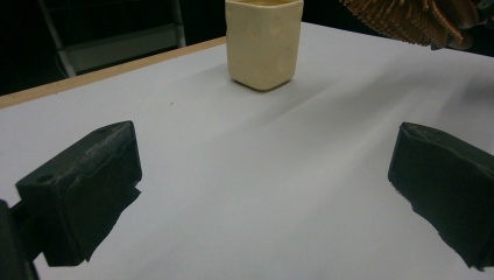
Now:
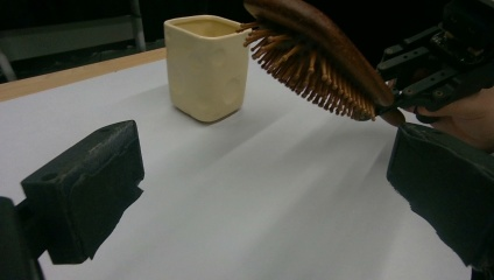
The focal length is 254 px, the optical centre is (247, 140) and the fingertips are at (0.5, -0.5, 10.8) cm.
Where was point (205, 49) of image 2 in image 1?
[264, 18]
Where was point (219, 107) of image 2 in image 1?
[274, 75]
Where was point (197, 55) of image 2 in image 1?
[256, 25]
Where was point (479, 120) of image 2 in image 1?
out of view
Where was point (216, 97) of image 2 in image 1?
[271, 65]
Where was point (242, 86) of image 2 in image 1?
[295, 56]
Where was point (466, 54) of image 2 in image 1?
out of view
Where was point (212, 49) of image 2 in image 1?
[271, 18]
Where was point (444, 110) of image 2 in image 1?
out of view
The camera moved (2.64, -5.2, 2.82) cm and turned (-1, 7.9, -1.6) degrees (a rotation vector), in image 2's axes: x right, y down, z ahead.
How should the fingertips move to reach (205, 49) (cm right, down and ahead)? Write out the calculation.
In image 1: (264, 18)
Lens distortion: small
With the camera's turn undone = (264, 18) rotated by (1, -7.9, 1.6) degrees = (232, 13)
Disparity in y = 13 - 49 = -36 px
Pixels from centre = 13 - 140 = -127 px
Depth = (focal length * move down - pixels from centre * move ahead) / disparity = (254 * (-5.2) - (-127) * 2.82) / (-36) = (-1320.8 - (-358.14)) / (-36) = -962.66 / (-36) = 26.7 cm
Right of the camera = (x - centre x) * depth / focal length = (205 - 247) * 26.7 / 254 = -4.4 cm
Down from the camera = (y - centre y) * depth / focal length = (49 - 140) * 26.7 / 254 = -9.6 cm
From the fingertips = (right, down, depth) - fingertips = (-4.4, -9.6, 26.7) - (0.5, -0.5, 10.8) = (-4.9, -9.1, 15.9) cm
Between the fingers? no
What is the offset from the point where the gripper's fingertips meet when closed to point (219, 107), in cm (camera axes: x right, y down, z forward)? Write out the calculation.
In image 1: (274, 75)
Lens distortion: small
With the camera's turn undone = (274, 75) rotated by (1, -7.9, 1.6) degrees = (241, 71)
Disparity in y = 71 - 107 = -36 px
Pixels from centre = 71 - 140 = -69 px
Depth = (focal length * move down - pixels from centre * move ahead) / disparity = (254 * (-5.2) - (-69) * 2.82) / (-36) = (-1320.8 - (-194.58)) / (-36) = -1126.22 / (-36) = 31.3 cm
Right of the camera = (x - centre x) * depth / focal length = (219 - 247) * 31.3 / 254 = -3.5 cm
Down from the camera = (y - centre y) * depth / focal length = (107 - 140) * 31.3 / 254 = -4.1 cm
From the fingertips = (right, down, depth) - fingertips = (-3.5, -4.1, 31.3) - (0.5, -0.5, 10.8) = (-4.0, -3.6, 20.5) cm
Between the fingers? no
